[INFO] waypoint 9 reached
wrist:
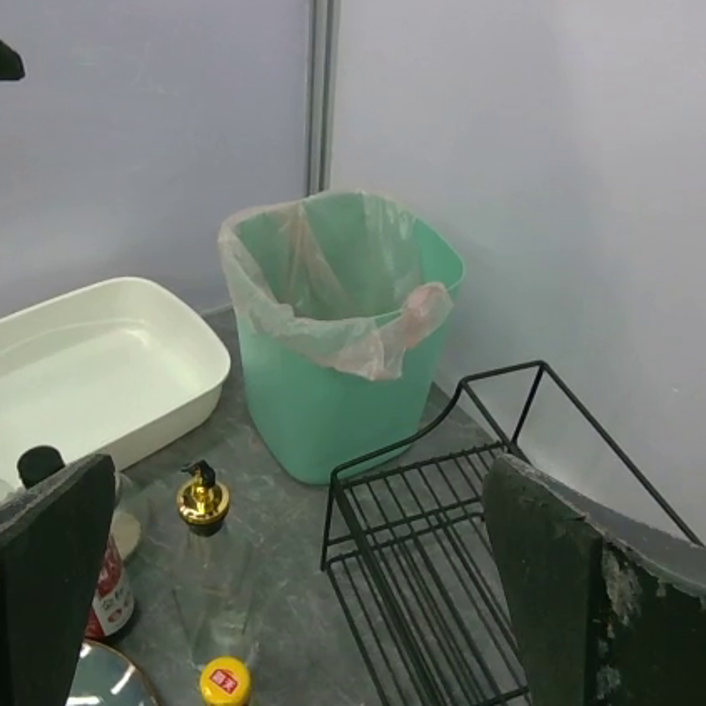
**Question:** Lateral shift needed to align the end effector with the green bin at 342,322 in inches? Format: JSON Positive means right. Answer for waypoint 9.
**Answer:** {"right_in": 1.5}

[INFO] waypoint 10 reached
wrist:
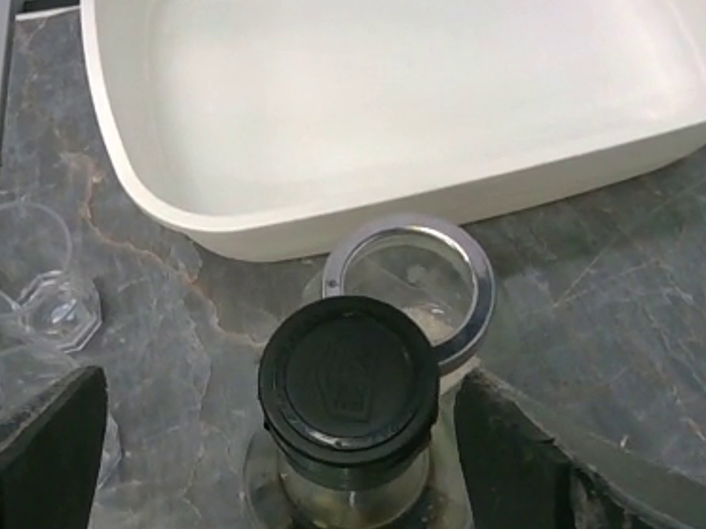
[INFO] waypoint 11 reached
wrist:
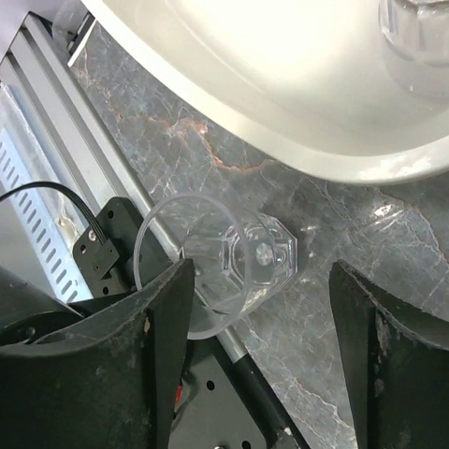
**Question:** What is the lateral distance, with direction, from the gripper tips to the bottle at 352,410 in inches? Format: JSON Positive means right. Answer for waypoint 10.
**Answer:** {"right_in": 0.5}

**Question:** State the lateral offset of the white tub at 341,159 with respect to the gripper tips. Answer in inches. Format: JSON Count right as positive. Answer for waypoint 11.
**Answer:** {"right_in": 1.1}

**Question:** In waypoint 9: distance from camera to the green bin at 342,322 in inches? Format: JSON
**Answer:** {"answer_in": 22.6}

